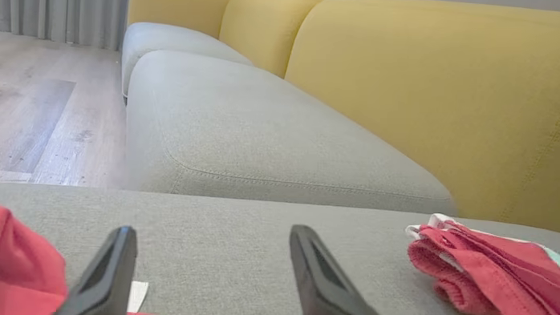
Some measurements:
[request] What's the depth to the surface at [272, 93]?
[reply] 104.7 cm
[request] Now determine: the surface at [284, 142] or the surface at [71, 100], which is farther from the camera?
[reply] The surface at [71, 100]
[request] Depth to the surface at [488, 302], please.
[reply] 27.3 cm
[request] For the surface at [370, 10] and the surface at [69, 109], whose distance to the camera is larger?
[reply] The surface at [69, 109]
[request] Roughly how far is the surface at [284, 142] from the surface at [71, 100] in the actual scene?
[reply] 145.0 cm
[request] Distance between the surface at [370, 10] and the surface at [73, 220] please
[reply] 116.7 cm
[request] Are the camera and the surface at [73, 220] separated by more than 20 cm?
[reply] Yes
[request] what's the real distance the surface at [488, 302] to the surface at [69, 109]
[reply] 174.3 cm
